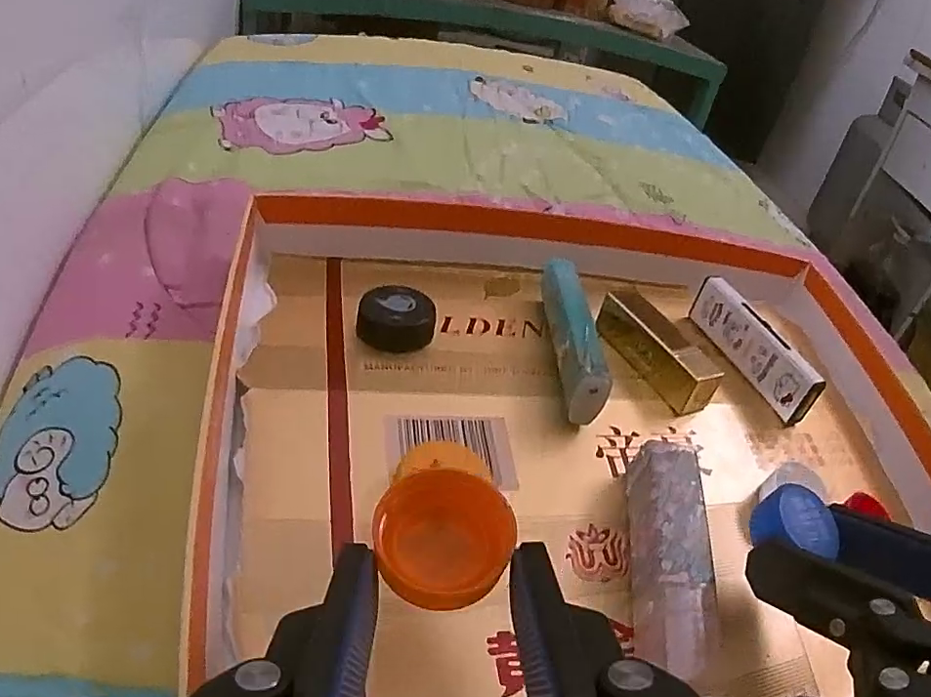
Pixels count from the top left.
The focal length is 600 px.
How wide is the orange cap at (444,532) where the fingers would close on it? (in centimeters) 3.0
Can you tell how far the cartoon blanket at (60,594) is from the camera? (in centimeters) 13.9
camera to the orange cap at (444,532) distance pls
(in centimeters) 12.8
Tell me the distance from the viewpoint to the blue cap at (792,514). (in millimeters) 153
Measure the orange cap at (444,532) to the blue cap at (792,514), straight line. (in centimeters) 10.5
